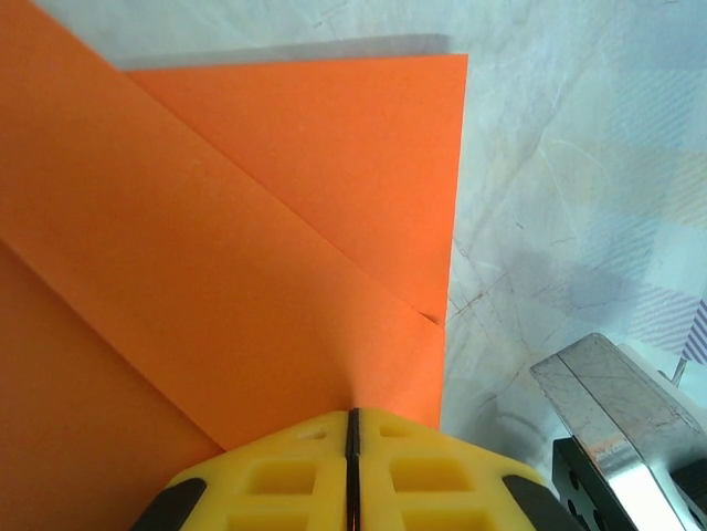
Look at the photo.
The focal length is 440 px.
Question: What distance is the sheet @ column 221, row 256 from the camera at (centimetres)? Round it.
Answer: 6 cm

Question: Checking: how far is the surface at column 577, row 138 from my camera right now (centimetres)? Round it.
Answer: 13 cm

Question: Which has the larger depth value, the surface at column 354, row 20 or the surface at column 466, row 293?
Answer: the surface at column 466, row 293

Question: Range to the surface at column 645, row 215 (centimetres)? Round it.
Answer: 21 cm

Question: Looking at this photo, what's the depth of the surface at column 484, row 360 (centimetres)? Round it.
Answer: 13 cm

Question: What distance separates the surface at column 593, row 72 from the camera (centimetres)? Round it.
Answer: 13 cm

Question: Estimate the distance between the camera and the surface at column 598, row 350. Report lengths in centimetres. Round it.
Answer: 12 cm

